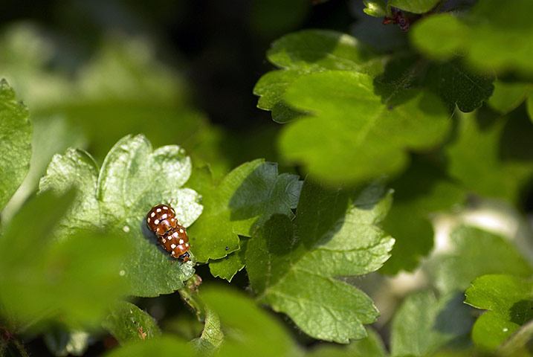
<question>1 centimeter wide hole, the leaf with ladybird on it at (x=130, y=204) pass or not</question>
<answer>no</answer>
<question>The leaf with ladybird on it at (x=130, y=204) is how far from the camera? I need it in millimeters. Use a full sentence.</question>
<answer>The distance from the camera to the leaf with ladybird on it at (x=130, y=204) is 100 millimeters.</answer>
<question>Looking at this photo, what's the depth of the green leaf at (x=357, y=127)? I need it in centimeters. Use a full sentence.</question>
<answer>The depth of the green leaf at (x=357, y=127) is 8.9 centimeters.</answer>
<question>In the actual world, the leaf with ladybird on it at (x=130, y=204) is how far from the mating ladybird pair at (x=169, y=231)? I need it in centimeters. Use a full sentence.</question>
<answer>The leaf with ladybird on it at (x=130, y=204) and the mating ladybird pair at (x=169, y=231) sit about 0.8 centimeters from each other.</answer>
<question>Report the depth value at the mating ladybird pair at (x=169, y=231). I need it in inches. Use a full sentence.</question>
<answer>Along the camera's viewing axis, the mating ladybird pair at (x=169, y=231) is 3.8 inches out.</answer>
